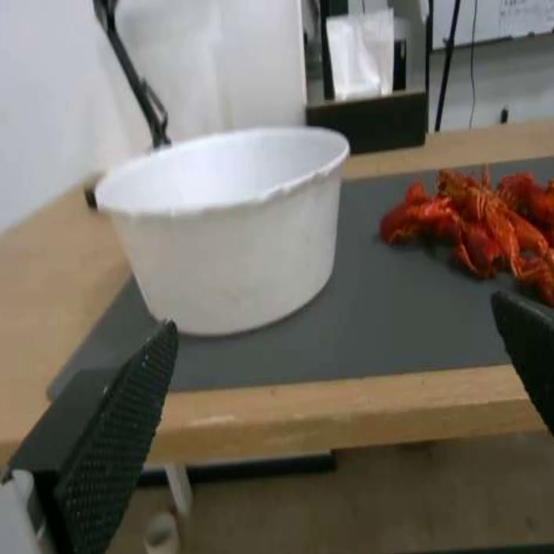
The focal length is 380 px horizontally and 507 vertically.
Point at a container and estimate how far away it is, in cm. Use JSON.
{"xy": [225, 226], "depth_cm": 28.1}
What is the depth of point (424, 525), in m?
1.07
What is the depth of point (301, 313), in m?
0.34
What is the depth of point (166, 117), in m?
0.77
